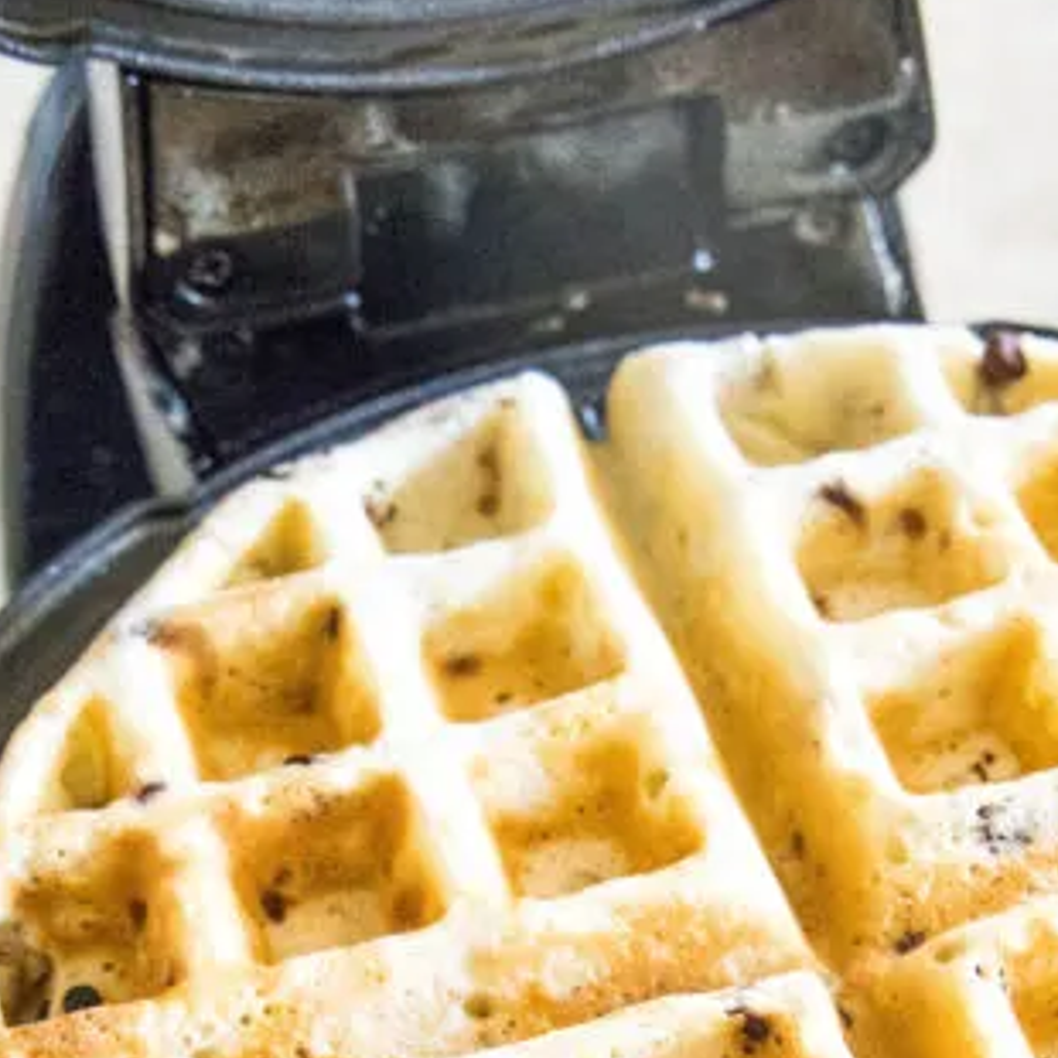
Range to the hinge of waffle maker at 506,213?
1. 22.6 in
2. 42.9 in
1
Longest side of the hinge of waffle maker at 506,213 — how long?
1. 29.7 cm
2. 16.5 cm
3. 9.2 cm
3
